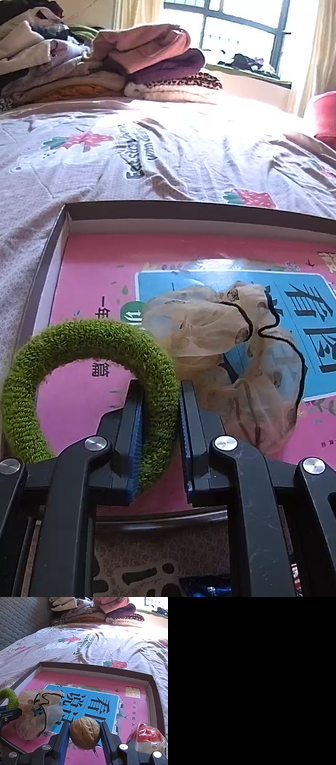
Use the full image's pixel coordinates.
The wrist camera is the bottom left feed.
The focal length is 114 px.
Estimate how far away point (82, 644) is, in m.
0.43
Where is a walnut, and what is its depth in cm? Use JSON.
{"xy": [84, 733], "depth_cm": 9.8}
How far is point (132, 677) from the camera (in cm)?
24.3
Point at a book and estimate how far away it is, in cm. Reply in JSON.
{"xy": [86, 707], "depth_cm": 20.5}
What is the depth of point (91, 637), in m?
0.49
